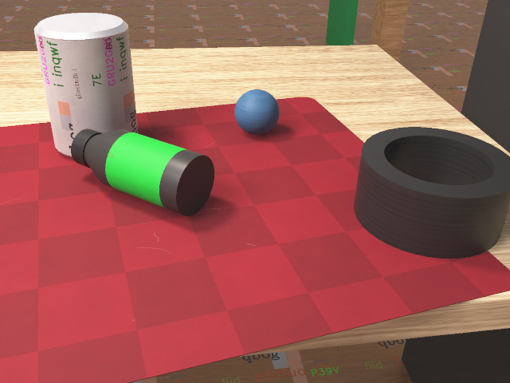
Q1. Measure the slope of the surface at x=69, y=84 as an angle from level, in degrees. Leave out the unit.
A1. 90

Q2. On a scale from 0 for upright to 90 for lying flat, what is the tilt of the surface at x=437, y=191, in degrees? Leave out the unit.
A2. 89

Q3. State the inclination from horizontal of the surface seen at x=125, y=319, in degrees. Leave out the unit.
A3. 0

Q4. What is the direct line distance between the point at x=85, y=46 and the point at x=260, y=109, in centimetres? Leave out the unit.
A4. 16.2

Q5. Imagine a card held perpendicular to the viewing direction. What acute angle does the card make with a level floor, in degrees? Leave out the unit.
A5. 59

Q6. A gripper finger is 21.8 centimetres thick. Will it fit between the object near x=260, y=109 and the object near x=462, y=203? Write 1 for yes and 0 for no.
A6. 0

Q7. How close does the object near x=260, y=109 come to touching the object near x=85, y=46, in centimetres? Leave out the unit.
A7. 9.1

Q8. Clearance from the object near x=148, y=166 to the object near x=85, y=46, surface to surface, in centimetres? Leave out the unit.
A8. 0.4

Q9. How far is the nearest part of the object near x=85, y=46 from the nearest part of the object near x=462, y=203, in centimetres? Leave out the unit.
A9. 20.2

